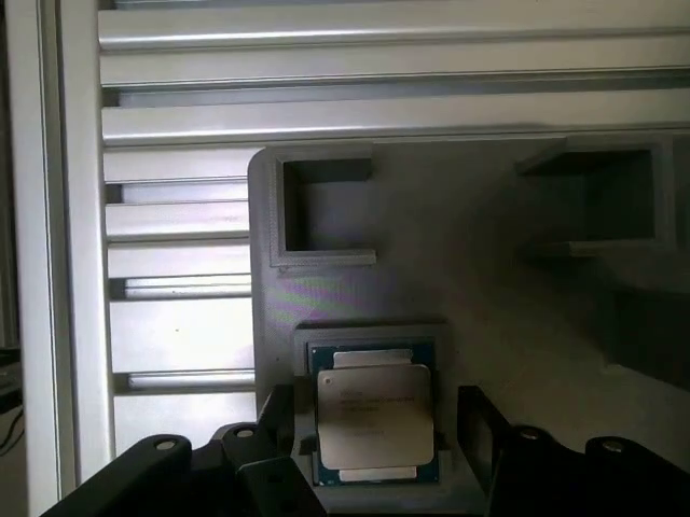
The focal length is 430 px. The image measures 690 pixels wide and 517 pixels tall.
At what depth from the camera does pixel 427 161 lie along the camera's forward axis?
168 mm

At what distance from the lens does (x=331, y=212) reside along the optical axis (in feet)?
0.553

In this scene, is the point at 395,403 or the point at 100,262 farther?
the point at 100,262

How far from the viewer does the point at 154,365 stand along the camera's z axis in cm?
17.5

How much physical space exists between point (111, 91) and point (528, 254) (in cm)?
18.3

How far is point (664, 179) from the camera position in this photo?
130 millimetres

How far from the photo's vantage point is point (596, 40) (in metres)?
0.173

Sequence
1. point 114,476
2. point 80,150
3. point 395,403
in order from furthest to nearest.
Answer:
point 80,150, point 395,403, point 114,476

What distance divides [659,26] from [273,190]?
0.571ft

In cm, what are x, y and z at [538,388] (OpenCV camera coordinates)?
(7.8, 5.0, 16.9)

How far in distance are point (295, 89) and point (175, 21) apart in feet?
0.187

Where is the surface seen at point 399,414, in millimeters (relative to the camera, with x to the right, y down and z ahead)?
(20, 55, 153)

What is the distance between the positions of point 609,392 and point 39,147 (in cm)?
25.3

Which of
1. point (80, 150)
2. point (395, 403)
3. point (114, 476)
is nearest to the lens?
point (114, 476)

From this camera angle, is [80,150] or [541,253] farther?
[80,150]

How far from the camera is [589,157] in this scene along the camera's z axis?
139 millimetres

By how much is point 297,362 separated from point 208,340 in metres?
0.042

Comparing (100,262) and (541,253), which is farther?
(100,262)

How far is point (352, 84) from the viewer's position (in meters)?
0.176

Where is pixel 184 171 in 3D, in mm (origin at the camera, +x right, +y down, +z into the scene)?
(-66, -38, 174)

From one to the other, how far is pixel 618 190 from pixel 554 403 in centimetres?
8.6

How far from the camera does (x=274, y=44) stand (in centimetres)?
17.5

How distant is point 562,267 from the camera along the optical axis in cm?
16.7
